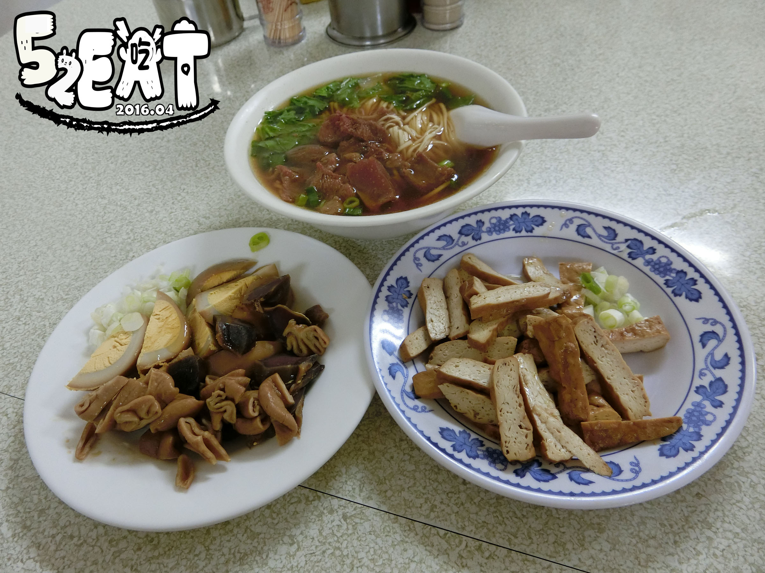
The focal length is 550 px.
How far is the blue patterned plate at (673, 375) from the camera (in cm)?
31.0
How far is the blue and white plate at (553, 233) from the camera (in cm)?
31.0
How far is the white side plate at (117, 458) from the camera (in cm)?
32.1
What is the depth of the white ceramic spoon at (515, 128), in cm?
36.5
